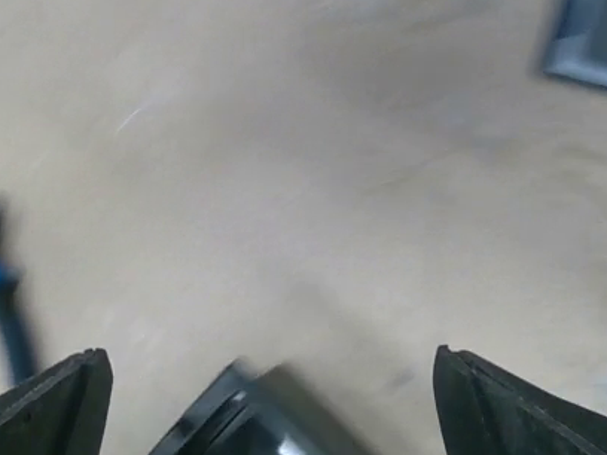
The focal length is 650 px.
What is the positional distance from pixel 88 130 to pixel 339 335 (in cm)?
18.5

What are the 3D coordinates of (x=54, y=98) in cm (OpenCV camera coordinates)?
(-14.8, -7.6, 37.5)

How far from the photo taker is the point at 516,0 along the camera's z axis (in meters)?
0.32

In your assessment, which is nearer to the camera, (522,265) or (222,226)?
(522,265)

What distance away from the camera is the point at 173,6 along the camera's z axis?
36.0 cm

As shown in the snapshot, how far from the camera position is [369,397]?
325 millimetres

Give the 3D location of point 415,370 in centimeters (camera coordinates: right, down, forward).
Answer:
(5.5, 7.1, 32.1)

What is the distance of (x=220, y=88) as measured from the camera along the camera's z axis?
351 mm

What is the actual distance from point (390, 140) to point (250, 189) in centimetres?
7.8

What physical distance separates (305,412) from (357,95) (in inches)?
6.50

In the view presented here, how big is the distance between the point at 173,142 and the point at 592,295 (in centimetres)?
22.8

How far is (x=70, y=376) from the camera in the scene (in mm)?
119

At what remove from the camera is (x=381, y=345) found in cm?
32.5

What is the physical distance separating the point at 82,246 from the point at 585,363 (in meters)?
0.27

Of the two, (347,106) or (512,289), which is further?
(347,106)

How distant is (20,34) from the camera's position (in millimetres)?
383

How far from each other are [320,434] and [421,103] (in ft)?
0.58

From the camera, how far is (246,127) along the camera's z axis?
0.35m

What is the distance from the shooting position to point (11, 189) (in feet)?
1.24

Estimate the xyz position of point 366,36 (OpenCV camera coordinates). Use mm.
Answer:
(33, -99, 335)

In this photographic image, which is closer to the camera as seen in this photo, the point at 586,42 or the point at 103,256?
the point at 586,42
